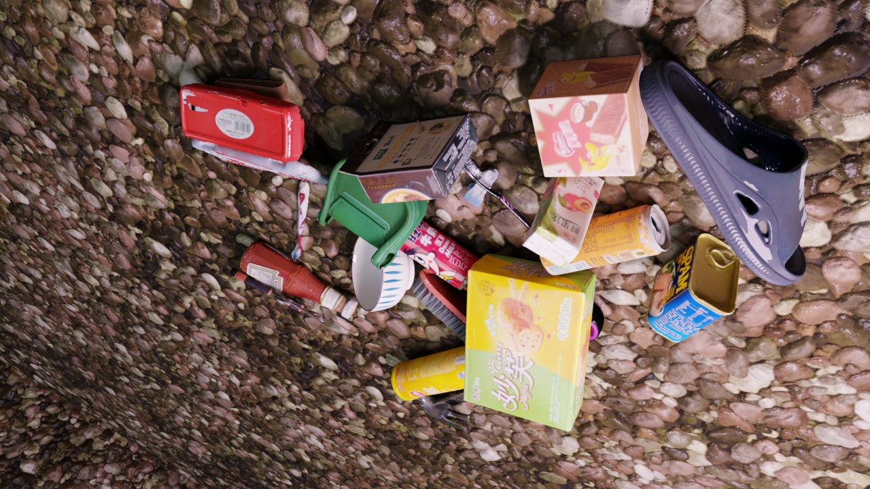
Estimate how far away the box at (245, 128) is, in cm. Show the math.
Endpoints: (181, 88), (326, 182)
Actual span ≈ 23.1 cm
Span in pixels = √((326 - 181)² + (182 - 88)²) = 173 px
Focal length ≈ 620 px
Distance = focal length × actual span / span in pixels = 620 × 23.1 / 173 = 82.8 cm
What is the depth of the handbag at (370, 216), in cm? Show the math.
Endpoints: (330, 174), (421, 221)
Actual span ≈ 13.3 cm
Span in pixels = √((421 - 330)² + (221 - 174)²) = 102 px
Distance = focal length × actual span / span in pixels = 620 × 13.3 / 102 = 80.8 cm
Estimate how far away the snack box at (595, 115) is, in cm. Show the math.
Endpoints: (588, 58), (587, 176)
Actual span ≈ 11.8 cm
Span in pixels = √((588 - 587)² + (176 - 58)²) = 118 px
Distance = focal length × actual span / span in pixels = 620 × 11.8 / 118 = 62.0 cm
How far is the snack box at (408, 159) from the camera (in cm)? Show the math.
Endpoints: (340, 167), (471, 154)
Actual span ≈ 15.3 cm
Span in pixels = √((471 - 340)² + (167 - 154)²) = 132 px
Distance = focal length × actual span / span in pixels = 620 × 15.3 / 132 = 71.9 cm
